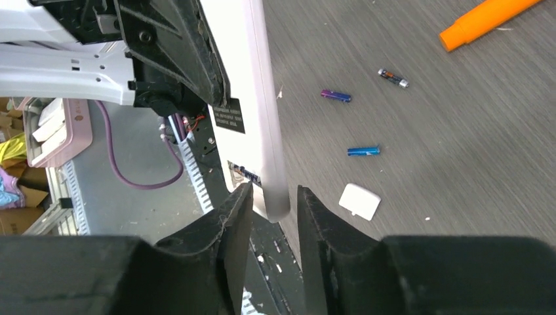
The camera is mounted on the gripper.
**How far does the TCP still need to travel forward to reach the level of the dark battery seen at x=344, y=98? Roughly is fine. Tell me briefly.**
Around 239 millimeters to go.

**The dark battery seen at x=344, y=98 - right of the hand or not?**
yes

